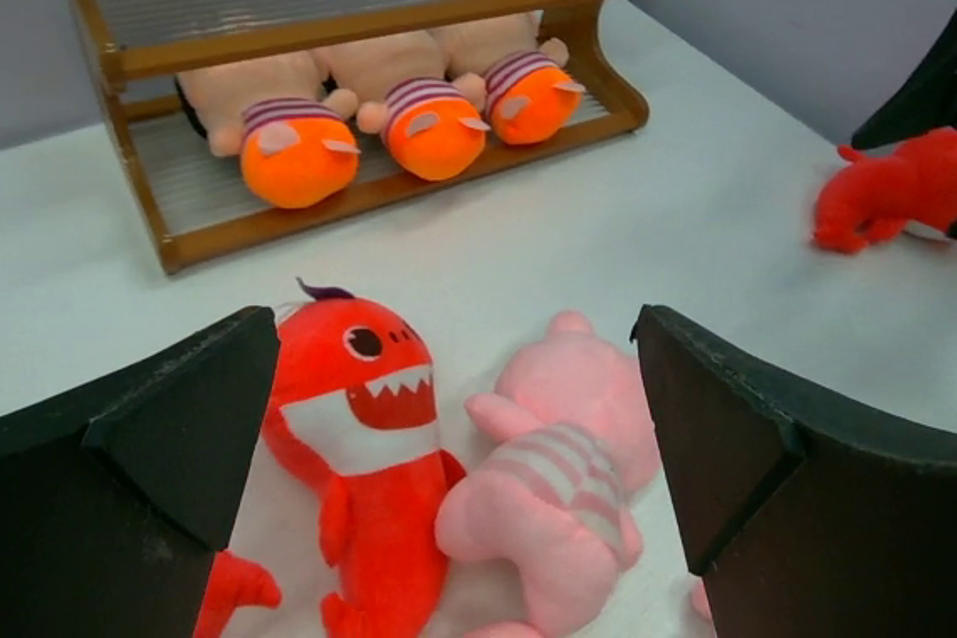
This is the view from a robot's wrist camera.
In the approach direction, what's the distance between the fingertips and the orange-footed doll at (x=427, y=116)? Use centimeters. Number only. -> 31
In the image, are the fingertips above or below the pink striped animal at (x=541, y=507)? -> above
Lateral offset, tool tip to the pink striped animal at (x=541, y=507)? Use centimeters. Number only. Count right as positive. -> 4
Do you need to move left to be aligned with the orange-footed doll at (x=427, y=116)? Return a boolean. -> true
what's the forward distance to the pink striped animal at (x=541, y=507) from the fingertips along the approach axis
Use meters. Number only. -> 0.02
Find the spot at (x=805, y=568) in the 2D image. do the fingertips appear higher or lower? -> higher
